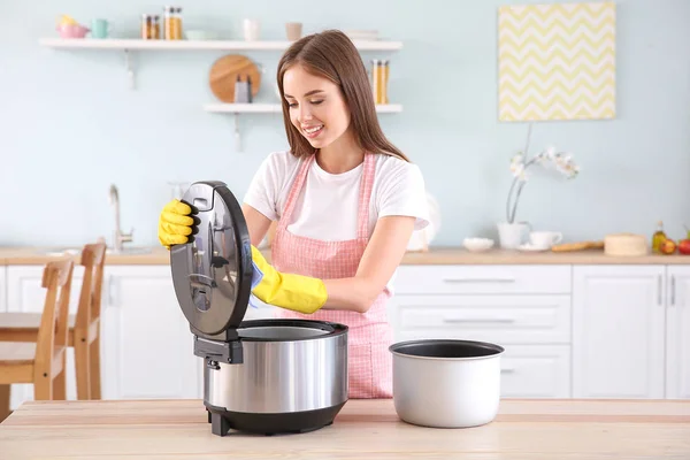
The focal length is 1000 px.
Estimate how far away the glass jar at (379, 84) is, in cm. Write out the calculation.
Edges: (380, 59), (380, 104)
Real size ≈ 20.2 cm
Size in the image = 104 − 59 = 45 px
Distance from the camera = focal length × real size ÷ size in the image = 1000 × 20.2 ÷ 45 = 448.9 cm
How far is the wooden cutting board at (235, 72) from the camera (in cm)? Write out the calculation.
Edges: (208, 78), (261, 78)
Real size ≈ 24.4 cm
Size in the image = 261 − 208 = 53 px
Distance from the camera = focal length × real size ÷ size in the image = 1000 × 24.4 ÷ 53 = 460.4 cm
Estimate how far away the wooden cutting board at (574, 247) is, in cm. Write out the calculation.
Edges: (550, 248), (604, 244)
Real size ≈ 23.9 cm
Size in the image = √((604 − 550)² + (248 − 244)²) = 54 px
Distance from the camera = focal length × real size ÷ size in the image = 1000 × 23.9 ÷ 54 = 442.6 cm
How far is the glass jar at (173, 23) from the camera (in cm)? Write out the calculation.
Edges: (172, 6), (173, 40)
Real size ≈ 15.4 cm
Size in the image = √((173 − 172)² + (40 − 6)²) = 34 px
Distance from the camera = focal length × real size ÷ size in the image = 1000 × 15.4 ÷ 34 = 452.9 cm
